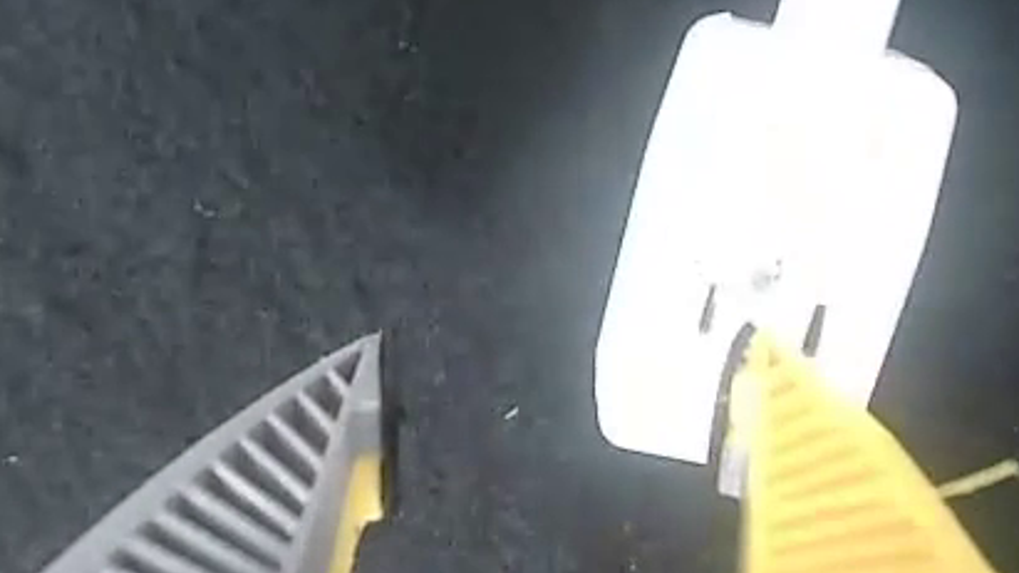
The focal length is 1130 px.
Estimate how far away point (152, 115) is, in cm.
14.2
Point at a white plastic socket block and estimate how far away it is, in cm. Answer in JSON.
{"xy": [794, 159], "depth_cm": 12.3}
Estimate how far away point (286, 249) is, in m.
0.146
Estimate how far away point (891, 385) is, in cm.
14.6
